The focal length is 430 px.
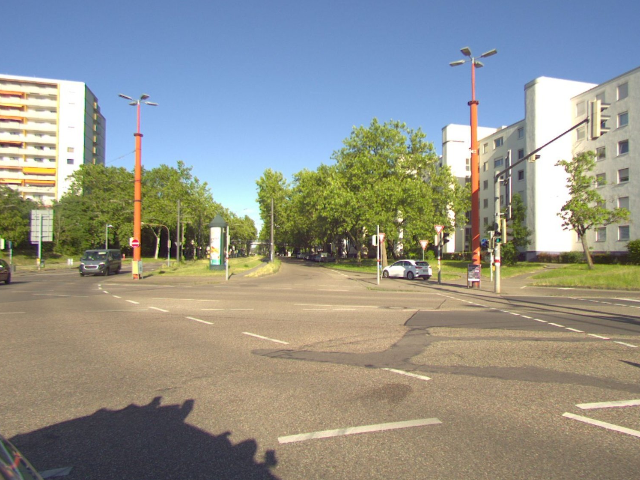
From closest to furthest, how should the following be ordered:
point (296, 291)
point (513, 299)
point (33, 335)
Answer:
point (33, 335) < point (513, 299) < point (296, 291)

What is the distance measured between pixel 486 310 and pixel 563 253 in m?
40.0

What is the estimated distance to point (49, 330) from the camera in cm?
962

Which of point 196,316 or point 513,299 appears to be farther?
point 513,299

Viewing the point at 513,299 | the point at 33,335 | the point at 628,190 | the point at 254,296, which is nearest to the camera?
the point at 33,335

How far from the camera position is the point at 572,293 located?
20.3 m

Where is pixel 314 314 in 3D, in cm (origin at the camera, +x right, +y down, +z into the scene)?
(-14, 208, 1225)

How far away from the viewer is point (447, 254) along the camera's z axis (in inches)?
2617

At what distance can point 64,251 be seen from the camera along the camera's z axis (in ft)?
249

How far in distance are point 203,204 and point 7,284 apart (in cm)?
5120

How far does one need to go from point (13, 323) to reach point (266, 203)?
4760cm

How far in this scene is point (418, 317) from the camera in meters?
11.4

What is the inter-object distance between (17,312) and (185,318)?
5.90 meters

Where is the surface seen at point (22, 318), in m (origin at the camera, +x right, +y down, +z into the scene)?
(-7.90, 2.04, 11.90)

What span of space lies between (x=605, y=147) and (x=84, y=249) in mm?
82505

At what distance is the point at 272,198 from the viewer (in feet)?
194

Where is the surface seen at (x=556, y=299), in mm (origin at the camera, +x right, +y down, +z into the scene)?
(10255, 2516, 17944)

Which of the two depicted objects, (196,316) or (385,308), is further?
(385,308)

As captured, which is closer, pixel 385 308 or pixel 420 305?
pixel 385 308

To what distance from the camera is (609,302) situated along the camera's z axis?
52.9ft

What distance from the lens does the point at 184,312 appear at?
1307cm

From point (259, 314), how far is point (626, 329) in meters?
9.12

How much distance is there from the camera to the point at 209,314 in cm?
1263
